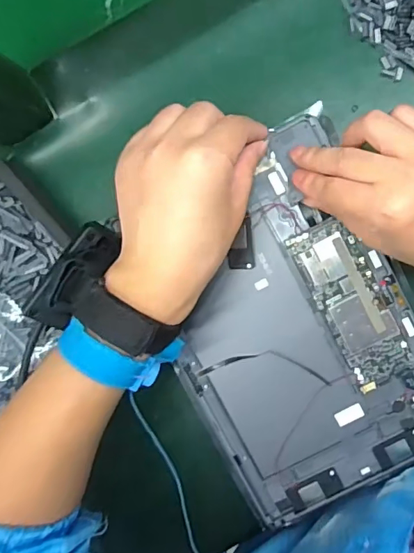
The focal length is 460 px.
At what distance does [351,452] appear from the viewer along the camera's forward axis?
33.0 cm

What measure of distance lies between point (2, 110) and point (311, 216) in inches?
8.07

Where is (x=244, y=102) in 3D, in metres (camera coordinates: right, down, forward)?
(0.032, -0.127, 0.338)

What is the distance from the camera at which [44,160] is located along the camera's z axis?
36.7 centimetres

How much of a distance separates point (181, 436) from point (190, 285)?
16.6cm

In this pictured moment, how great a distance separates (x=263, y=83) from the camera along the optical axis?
336 millimetres

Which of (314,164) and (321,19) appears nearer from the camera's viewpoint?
(314,164)

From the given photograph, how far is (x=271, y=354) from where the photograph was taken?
0.342 m

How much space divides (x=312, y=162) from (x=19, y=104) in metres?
0.190

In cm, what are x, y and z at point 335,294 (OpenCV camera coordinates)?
(9.4, 1.2, 31.9)

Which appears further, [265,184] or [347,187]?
[265,184]

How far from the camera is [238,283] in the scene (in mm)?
337

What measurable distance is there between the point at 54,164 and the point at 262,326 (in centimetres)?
18.9

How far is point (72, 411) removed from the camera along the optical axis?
27.6cm

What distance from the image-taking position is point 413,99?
1.027 feet

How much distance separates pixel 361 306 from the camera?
1.029ft

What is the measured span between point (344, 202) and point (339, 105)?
109 mm

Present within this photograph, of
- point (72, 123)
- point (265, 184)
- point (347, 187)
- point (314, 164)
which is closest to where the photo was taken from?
point (347, 187)

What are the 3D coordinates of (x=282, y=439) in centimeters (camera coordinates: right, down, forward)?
(6.0, 12.0, 34.1)

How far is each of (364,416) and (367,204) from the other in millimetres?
166

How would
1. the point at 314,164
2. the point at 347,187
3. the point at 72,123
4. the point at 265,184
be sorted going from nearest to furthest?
the point at 347,187 < the point at 314,164 < the point at 265,184 < the point at 72,123

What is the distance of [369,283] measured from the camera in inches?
12.21

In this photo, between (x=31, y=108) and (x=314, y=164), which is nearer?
(x=314, y=164)
